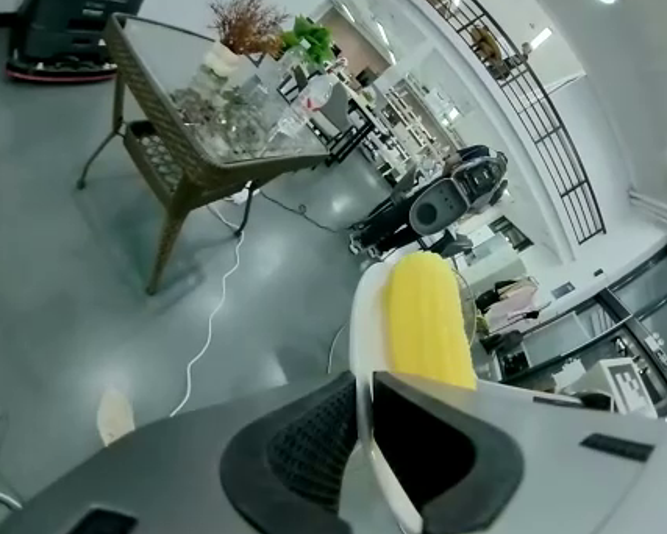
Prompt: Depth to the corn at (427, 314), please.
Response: 13.2 centimeters

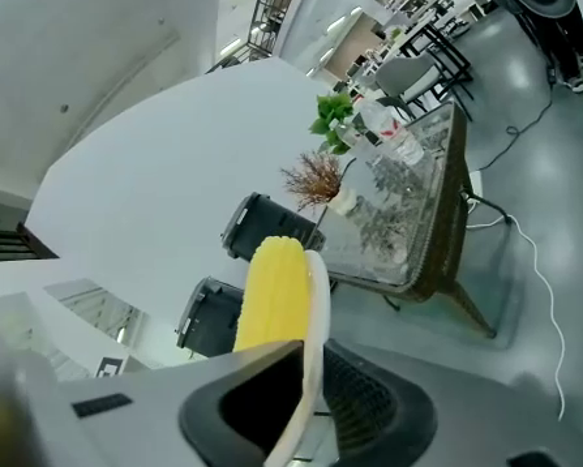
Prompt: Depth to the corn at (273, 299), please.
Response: 12.4 centimeters

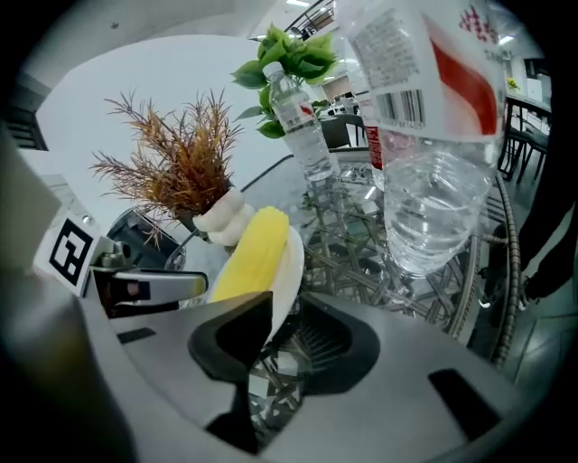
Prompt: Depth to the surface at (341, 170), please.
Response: 26.8 centimeters

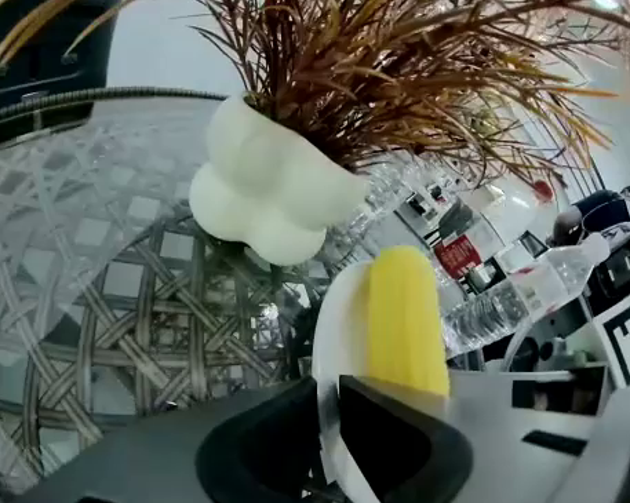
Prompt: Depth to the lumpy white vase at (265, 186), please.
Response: 9.4 centimeters

